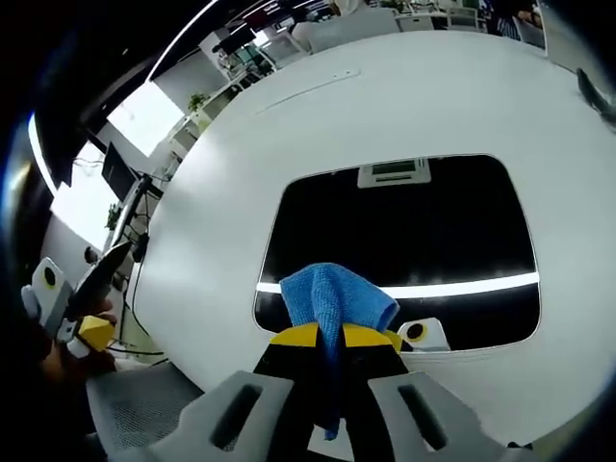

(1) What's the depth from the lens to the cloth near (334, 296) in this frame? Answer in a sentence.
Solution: That's 11.3 cm.
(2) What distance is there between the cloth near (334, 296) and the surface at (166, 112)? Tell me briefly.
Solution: Around 582.8 cm, point to point.
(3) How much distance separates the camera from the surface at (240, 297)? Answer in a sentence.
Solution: It's 18.9 cm away.
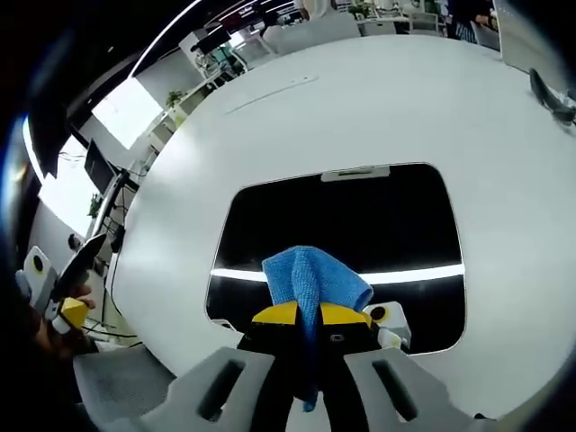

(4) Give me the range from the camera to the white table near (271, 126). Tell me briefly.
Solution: 28.6 cm or so.
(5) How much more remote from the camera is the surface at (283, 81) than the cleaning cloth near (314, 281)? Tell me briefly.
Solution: Around 28.7 cm deeper.
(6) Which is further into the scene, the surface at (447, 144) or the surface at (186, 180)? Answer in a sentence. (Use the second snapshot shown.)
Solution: The surface at (186, 180) is more distant.
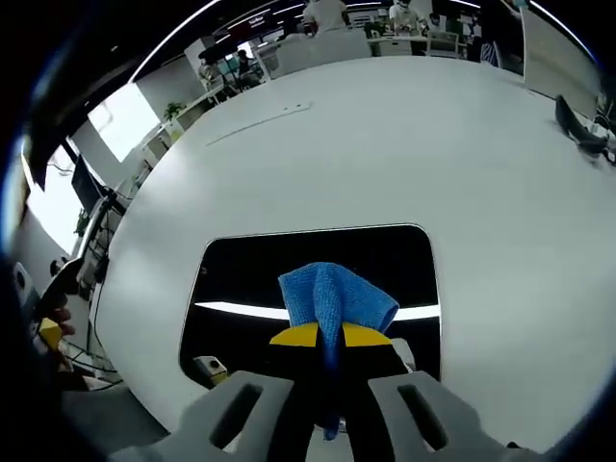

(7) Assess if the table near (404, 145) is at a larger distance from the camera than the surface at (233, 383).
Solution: Yes
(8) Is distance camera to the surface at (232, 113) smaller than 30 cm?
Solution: No
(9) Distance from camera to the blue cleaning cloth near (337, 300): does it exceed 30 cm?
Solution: No
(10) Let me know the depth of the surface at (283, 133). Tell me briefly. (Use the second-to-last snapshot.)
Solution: 26.1 cm or so.
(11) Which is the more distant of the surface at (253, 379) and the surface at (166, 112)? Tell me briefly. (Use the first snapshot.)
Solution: The surface at (166, 112).
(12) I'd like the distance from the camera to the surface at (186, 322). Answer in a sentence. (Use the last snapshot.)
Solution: It's about 16.6 cm away.
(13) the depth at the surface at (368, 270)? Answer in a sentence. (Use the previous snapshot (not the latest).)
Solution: The depth is 13.0 cm.
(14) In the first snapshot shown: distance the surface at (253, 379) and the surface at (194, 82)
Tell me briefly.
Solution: Straight line: 618.4 cm.
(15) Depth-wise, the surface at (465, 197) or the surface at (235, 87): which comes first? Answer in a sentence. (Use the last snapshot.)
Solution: That's the surface at (465, 197).
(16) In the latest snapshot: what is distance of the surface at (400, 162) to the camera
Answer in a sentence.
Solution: It's 20.5 cm away.
